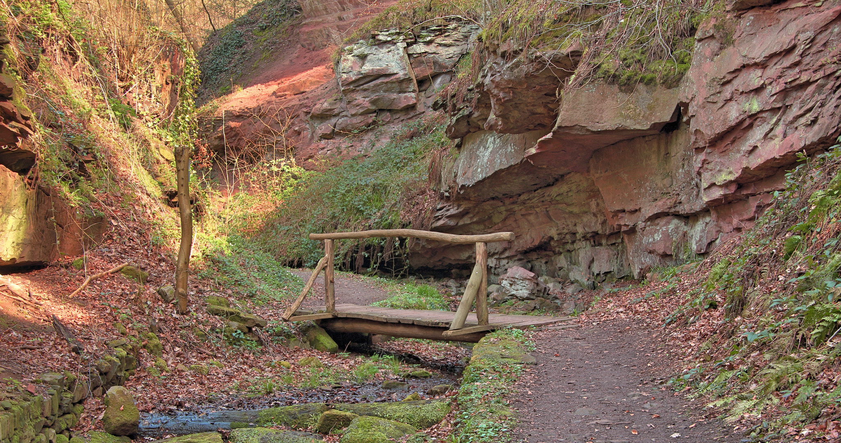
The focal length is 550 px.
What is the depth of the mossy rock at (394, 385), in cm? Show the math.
Edge pixels: (380, 384), (408, 384)
Real span ~ 35.9 cm
Span in pixels = 408 - 380 = 28 px
Distance from the camera = focal length * real span / span in pixels = 550 * 35.9 / 28 = 705.2 cm
